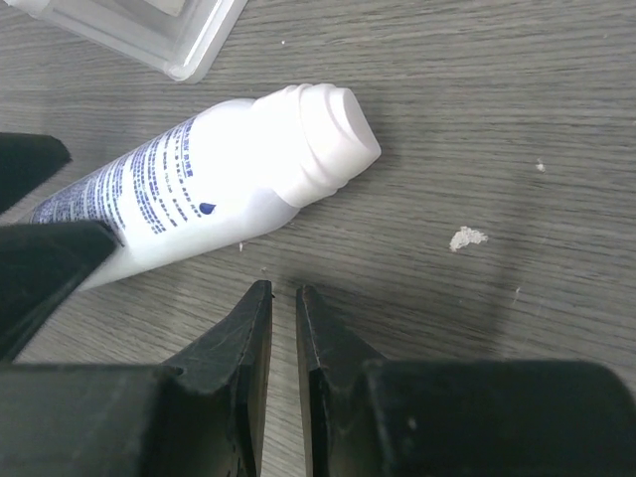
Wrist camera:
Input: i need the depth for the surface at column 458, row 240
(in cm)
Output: 12.8
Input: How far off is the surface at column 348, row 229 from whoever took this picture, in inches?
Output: 5.7
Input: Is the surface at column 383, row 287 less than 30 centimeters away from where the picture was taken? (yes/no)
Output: yes
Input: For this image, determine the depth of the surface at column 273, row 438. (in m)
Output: 0.157
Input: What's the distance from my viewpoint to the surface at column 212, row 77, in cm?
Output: 17.6
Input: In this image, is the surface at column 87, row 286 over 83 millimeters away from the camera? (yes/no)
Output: yes
